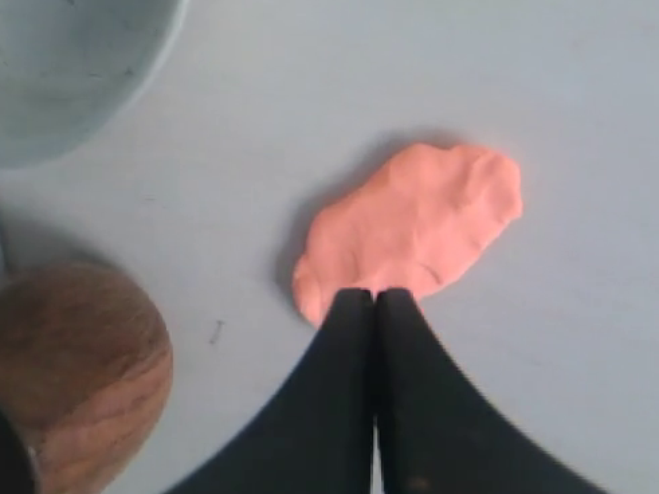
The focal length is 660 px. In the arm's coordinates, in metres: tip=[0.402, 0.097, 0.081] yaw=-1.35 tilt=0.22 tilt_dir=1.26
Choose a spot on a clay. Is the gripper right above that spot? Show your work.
Clay: pixel (411, 230)
Going straight down, the gripper lands at: (423, 192)
Error right in the image ~ -0.004 m
Error up in the image ~ -0.012 m
Image right, in the arm's axes = (cos(yaw), sin(yaw)) = (cos(-1.35), sin(-1.35)) = (0.219, -0.976)
Image up, in the arm's axes = (-sin(yaw), cos(yaw)) = (0.976, 0.219)
Move = error right * image right + error up * image up = -0.004 * (0.219, -0.976) + (-0.012) * (0.976, 0.219) = (-0.013, 0.001) m
Goal = tip + move = (0.402, 0.097) + (-0.013, 0.001) = (0.389, 0.098) m
Length of the move = sqrt((-0.013)**2 + 0.001**2) = 0.013 m
Lined up (within 0.02 m)? 0.013 < 0.02, so yes
